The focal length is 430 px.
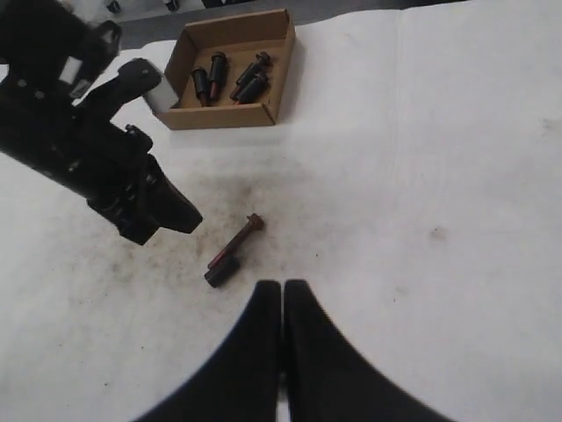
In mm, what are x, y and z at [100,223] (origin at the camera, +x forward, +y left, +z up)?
(528, 219, -39)

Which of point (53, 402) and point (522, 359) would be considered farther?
point (53, 402)

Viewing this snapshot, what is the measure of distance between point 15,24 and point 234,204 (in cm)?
27.3

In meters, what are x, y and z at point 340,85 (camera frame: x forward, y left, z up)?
(0.511, -0.070, 0.125)

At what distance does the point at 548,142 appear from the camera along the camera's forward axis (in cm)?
39.6

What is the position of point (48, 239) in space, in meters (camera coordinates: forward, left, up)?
(0.543, 0.289, -0.060)

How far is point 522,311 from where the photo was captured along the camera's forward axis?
1.118 feet

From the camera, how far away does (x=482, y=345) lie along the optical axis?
1.114 ft

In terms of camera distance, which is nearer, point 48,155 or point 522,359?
point 48,155

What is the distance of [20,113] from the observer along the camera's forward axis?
269mm

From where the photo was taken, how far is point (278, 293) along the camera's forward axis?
10.6 centimetres

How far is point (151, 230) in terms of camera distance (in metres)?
0.341

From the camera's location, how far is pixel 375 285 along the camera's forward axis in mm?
388

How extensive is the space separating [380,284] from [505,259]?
104mm

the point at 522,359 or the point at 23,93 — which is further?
the point at 522,359

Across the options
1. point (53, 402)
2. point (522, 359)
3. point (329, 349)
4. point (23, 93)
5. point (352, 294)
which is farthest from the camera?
point (53, 402)

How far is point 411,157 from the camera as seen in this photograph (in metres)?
0.436

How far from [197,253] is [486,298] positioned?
281mm

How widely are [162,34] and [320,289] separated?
0.488m

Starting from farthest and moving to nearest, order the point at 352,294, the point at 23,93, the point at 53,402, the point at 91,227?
the point at 91,227, the point at 53,402, the point at 352,294, the point at 23,93

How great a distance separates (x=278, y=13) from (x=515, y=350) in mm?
448

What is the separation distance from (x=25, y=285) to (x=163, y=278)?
0.188 meters

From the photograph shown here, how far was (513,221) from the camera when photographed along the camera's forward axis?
37.4cm
